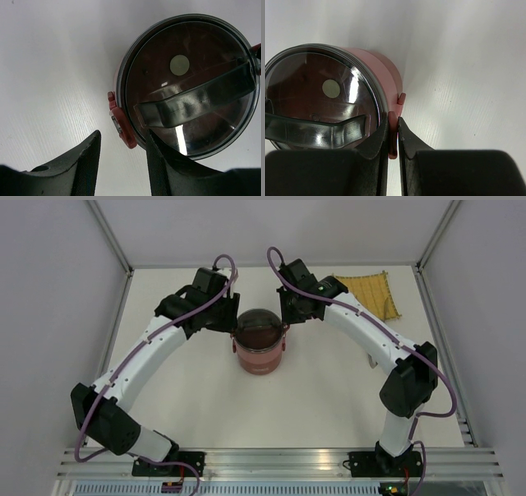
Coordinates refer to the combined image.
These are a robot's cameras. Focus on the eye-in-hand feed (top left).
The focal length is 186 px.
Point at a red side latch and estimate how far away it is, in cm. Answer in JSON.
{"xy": [122, 123], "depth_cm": 16.6}
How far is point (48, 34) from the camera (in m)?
0.320
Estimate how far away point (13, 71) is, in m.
0.325
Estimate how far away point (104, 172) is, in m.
0.374
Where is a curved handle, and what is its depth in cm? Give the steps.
Pixel: (197, 97)
Edges: (140, 121), (252, 78)
Size in pixels = sqrt((252 - 140)**2 + (121 - 78)**2) = 120 px
Actual size ~ 10.0 cm
Distance from the camera = focal length * actual size / size in pixels = 186 * 10.0 / 120 = 15.5 cm
